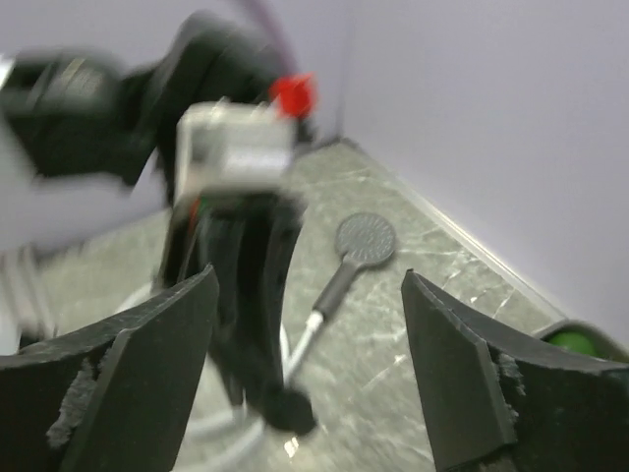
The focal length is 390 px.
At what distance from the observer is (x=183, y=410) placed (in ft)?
0.380

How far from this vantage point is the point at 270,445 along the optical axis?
527 mm

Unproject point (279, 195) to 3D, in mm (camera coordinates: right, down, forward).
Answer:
(-25, -23, 233)

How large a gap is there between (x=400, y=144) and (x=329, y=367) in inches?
20.59

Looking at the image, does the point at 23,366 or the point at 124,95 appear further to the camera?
the point at 124,95

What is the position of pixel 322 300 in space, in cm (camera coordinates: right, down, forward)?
(0.2, 11.2, 65.5)

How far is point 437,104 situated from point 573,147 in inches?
10.19

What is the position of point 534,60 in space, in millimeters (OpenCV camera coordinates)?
(316, -258, 569)

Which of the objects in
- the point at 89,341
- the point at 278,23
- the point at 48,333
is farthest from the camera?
the point at 278,23

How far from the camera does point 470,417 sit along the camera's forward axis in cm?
8.1

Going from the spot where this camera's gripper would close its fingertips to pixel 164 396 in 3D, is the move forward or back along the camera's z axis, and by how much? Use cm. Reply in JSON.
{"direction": "back", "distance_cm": 4.7}

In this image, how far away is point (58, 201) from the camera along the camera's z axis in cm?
67.7

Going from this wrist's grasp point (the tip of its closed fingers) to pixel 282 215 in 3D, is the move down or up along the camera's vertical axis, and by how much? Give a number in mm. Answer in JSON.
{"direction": "up", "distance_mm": 29}

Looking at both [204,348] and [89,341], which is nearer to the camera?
[89,341]

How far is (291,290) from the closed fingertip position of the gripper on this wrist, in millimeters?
556

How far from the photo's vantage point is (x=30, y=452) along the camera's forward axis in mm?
61

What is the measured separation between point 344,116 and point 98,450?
992mm

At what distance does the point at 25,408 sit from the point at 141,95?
0.813 ft

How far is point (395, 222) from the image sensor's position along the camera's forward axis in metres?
0.831

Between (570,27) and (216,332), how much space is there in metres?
0.594

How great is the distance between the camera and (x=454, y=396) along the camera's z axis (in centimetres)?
9.1

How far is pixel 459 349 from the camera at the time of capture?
0.288 ft

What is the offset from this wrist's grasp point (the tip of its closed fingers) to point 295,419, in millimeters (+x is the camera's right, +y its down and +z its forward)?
(-8, 72, 39)

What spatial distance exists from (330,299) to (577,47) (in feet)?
1.683

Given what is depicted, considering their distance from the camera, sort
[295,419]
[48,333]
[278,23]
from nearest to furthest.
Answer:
[295,419] → [48,333] → [278,23]

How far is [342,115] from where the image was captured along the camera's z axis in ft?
3.289
